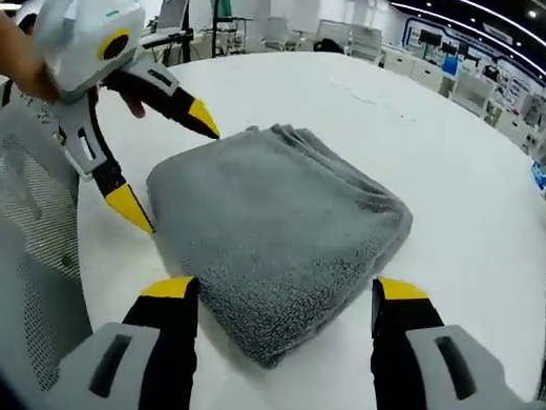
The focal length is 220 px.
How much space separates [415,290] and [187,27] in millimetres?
1117

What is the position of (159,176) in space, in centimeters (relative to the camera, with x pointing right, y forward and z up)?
(-10.6, 18.7, 2.5)

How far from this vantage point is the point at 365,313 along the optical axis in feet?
0.478

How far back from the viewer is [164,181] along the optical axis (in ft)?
0.601

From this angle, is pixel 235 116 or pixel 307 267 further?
pixel 235 116

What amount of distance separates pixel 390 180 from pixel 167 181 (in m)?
0.252

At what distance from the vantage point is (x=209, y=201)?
17.0cm

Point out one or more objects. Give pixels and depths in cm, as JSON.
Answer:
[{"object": "table", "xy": [456, 168], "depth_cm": 28.7}]

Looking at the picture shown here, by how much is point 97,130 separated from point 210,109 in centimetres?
25.8

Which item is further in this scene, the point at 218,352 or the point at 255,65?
the point at 255,65

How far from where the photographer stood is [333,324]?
141 millimetres

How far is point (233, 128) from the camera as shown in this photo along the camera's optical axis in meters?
0.315

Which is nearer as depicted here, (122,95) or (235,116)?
(122,95)

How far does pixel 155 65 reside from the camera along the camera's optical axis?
160 millimetres

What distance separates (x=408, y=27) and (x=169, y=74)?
7646mm

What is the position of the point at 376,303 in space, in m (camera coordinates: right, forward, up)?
(0.049, 0.092, -0.049)

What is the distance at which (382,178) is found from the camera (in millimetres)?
254

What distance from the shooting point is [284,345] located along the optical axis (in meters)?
0.105
